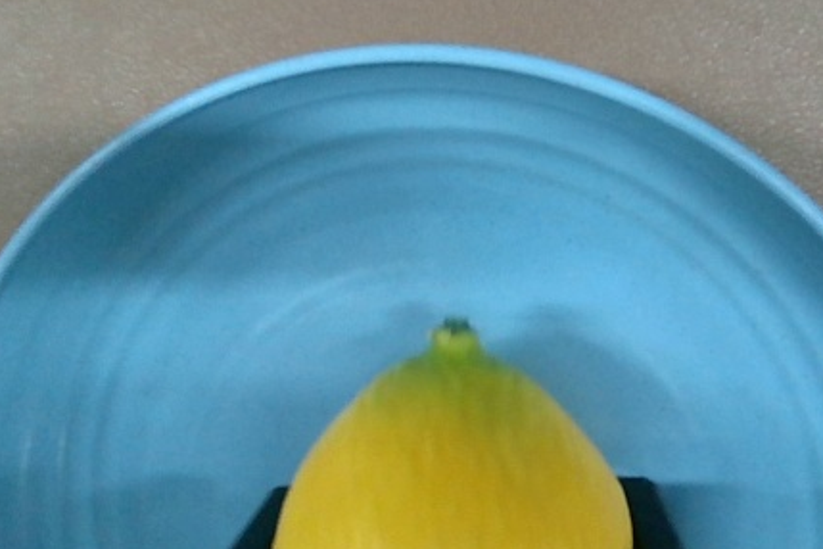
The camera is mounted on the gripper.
Right now, the lemon is 6.8 cm from the gripper tips.
